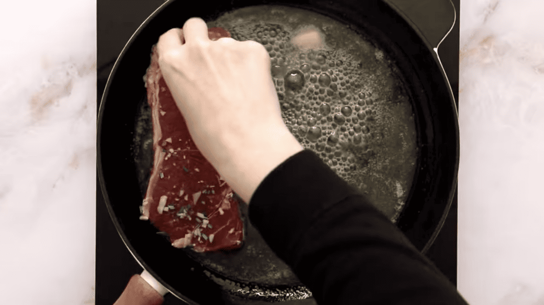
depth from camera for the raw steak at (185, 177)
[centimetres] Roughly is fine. About 39 centimetres from the camera.
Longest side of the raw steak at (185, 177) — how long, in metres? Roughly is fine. My estimate is 0.17 metres.
